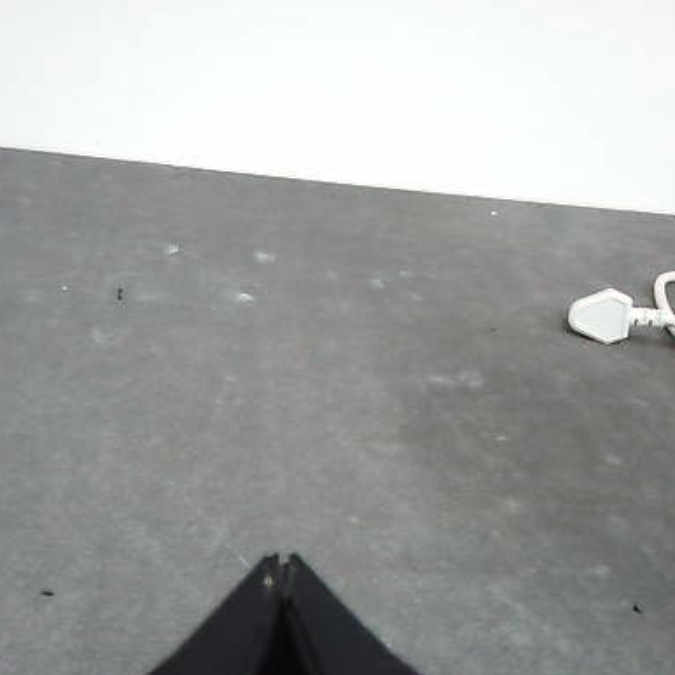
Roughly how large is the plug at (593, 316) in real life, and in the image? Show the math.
Physical size ≈ 3.7 cm
Opposite edges: (569, 316), (630, 316)
Apparent size = 630 - 569 = 61 px
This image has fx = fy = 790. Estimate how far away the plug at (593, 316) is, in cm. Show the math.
Depth = focal length · physical size / apparent size = 790 · 3.7 / 61 = 47.9 cm
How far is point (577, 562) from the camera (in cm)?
32.7
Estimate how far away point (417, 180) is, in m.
0.74
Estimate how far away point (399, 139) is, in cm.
71.2
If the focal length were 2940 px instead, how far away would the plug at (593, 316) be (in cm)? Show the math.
Depth = focal length · physical size / apparent size = 2940 · 3.7 / 61 = 178.3 cm
